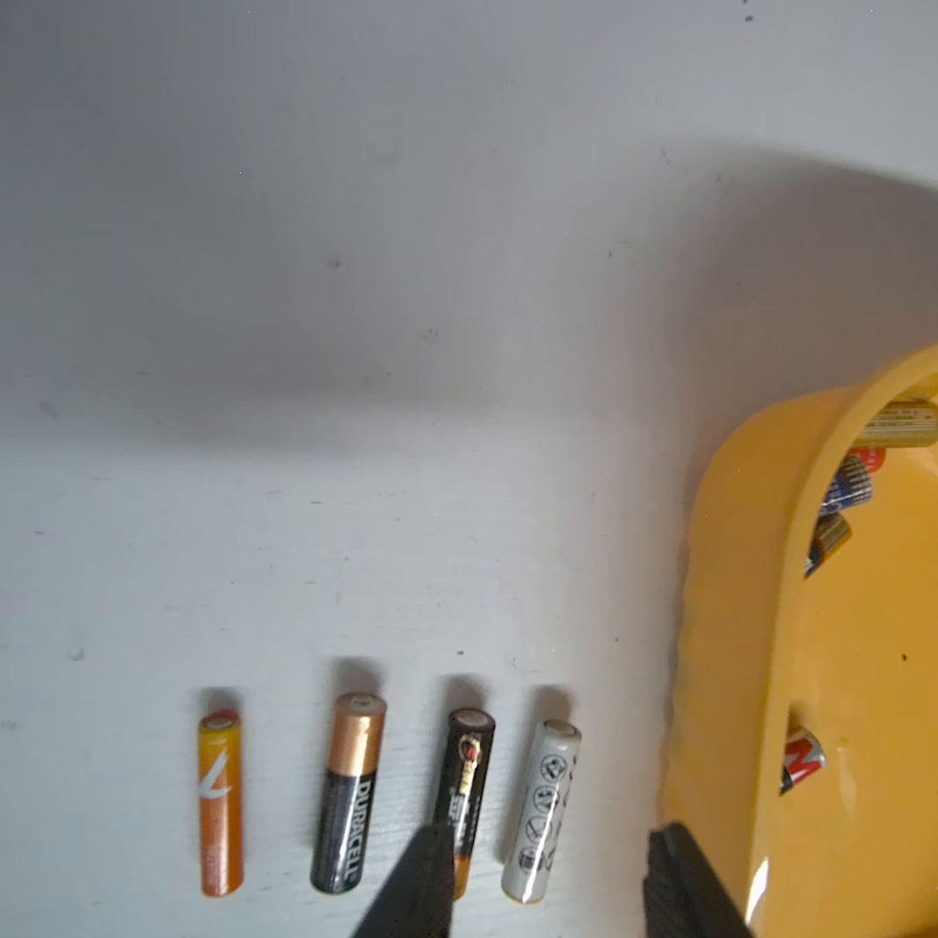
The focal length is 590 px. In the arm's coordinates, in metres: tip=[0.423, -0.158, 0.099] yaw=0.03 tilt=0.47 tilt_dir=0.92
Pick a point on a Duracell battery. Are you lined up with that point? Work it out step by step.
Duracell battery: pixel (349, 799)
Going straight down, the gripper lands at: (470, 665)
Error right in the image ~ -0.035 m
Error up in the image ~ -0.026 m
Image right, in the arm's axes = (cos(yaw), sin(yaw)) = (cos(0.03), sin(0.03)) = (1.000, 0.030)
Image up, in the arm's axes = (-sin(yaw), cos(yaw)) = (-0.030, 1.000)
Move = error right * image right + error up * image up = -0.035 * (1.000, 0.030) + (-0.026) * (-0.030, 1.000) = (-0.034, -0.027) m
New position = tip + move = (0.423, -0.158) + (-0.034, -0.027) = (0.389, -0.185) m
Length of the move = sqrt((-0.034)**2 + (-0.027)**2) = 0.043 m
Lined up (within 0.02 m)? 0.043 >= 0.02, so no
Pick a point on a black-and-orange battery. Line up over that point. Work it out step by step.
Black-and-orange battery: pixel (468, 781)
Going straight down, the gripper lands at: (470, 665)
Error right in the image ~ -0.004 m
Error up in the image ~ -0.027 m
Image right, in the arm's axes = (cos(yaw), sin(yaw)) = (cos(0.03), sin(0.03)) = (1.000, 0.030)
Image up, in the arm's axes = (-sin(yaw), cos(yaw)) = (-0.030, 1.000)
Move = error right * image right + error up * image up = -0.004 * (1.000, 0.030) + (-0.027) * (-0.030, 1.000) = (-0.003, -0.027) m
New position = tip + move = (0.423, -0.158) + (-0.003, -0.027) = (0.420, -0.185) m
Length of the move = sqrt((-0.003)**2 + (-0.027)**2) = 0.027 m
Lined up to begin with (within 0.02 m)? 0.027 >= 0.02, so no
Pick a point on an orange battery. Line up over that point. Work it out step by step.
Orange battery: pixel (220, 799)
Going straight down, the gripper lands at: (470, 665)
Error right in the image ~ -0.067 m
Error up in the image ~ -0.024 m
Image right, in the arm's axes = (cos(yaw), sin(yaw)) = (cos(0.03), sin(0.03)) = (1.000, 0.030)
Image up, in the arm's axes = (-sin(yaw), cos(yaw)) = (-0.030, 1.000)
Move = error right * image right + error up * image up = -0.067 * (1.000, 0.030) + (-0.024) * (-0.030, 1.000) = (-0.066, -0.026) m
New position = tip + move = (0.423, -0.158) + (-0.066, -0.026) = (0.357, -0.184) m
Length of the move = sqrt((-0.066)**2 + (-0.026)**2) = 0.071 m
Lined up to begin with (within 0.02 m)? 0.071 >= 0.02, so no
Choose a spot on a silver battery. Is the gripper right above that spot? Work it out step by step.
Silver battery: pixel (542, 810)
Going straight down, the gripper lands at: (470, 665)
Error right in the image ~ 0.018 m
Error up in the image ~ -0.039 m
Image right, in the arm's axes = (cos(yaw), sin(yaw)) = (cos(0.03), sin(0.03)) = (1.000, 0.030)
Image up, in the arm's axes = (-sin(yaw), cos(yaw)) = (-0.030, 1.000)
Move = error right * image right + error up * image up = 0.018 * (1.000, 0.030) + (-0.039) * (-0.030, 1.000) = (0.019, -0.038) m
New position = tip + move = (0.423, -0.158) + (0.019, -0.038) = (0.442, -0.196) m
Length of the move = sqrt(0.019**2 + (-0.038)**2) = 0.042 m
Lined up (within 0.02 m)? 0.042 >= 0.02, so no
